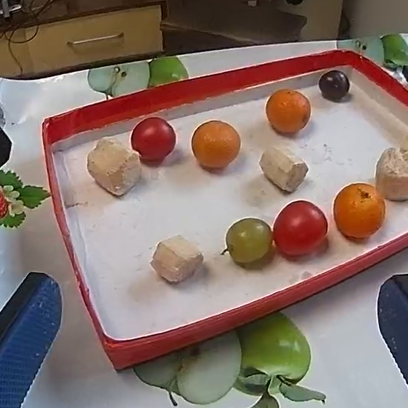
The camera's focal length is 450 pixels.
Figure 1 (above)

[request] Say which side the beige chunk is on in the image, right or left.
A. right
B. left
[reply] B.
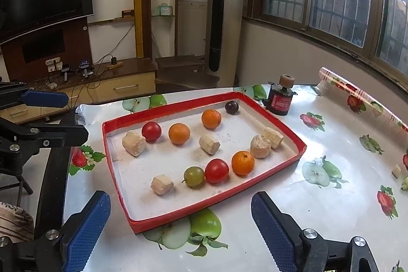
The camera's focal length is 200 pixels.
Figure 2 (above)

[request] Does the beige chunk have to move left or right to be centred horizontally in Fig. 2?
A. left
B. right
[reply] B.
